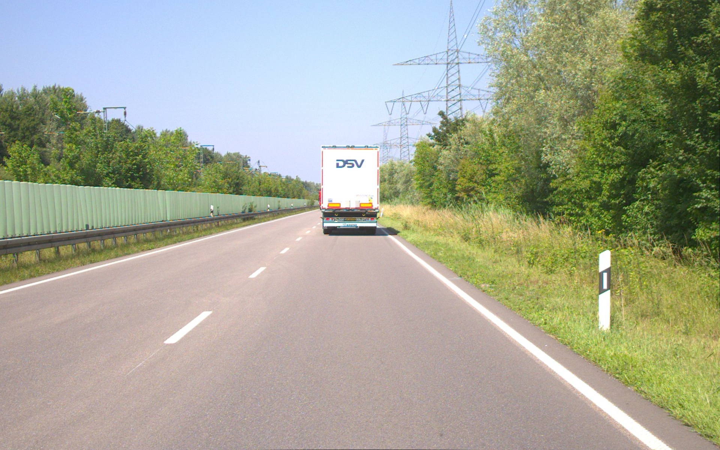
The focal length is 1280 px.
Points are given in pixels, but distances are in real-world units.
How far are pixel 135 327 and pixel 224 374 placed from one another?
456cm

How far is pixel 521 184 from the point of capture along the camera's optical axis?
52262 mm

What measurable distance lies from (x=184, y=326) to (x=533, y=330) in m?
4.20

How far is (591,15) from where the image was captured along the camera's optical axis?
44416mm

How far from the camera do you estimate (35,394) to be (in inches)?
401

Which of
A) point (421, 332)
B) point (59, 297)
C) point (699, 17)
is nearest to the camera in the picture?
point (421, 332)

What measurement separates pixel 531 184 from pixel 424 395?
40.4 m

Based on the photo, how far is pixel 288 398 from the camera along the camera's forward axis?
1001cm

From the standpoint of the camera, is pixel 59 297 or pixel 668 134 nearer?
pixel 59 297

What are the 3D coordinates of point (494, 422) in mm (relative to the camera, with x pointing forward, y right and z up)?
(9064, 964, -1415)

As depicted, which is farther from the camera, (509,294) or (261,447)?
(509,294)

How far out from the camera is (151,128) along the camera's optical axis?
65.1 meters

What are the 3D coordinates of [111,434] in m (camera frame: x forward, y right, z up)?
(8.42, -1.61, -1.40)

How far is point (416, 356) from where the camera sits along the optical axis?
12819 mm

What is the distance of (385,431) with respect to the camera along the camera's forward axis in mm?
8621

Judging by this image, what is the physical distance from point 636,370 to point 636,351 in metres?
1.17

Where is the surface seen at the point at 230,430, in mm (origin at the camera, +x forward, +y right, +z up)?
(8606, -856, -1398)

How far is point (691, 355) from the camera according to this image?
1237cm

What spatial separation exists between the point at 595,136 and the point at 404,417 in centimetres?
2905

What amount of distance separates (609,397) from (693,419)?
1.42 metres

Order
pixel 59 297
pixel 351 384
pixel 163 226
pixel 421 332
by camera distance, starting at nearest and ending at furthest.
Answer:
pixel 351 384
pixel 421 332
pixel 59 297
pixel 163 226

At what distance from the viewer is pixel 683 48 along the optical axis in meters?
26.0

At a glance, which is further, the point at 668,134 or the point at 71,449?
the point at 668,134
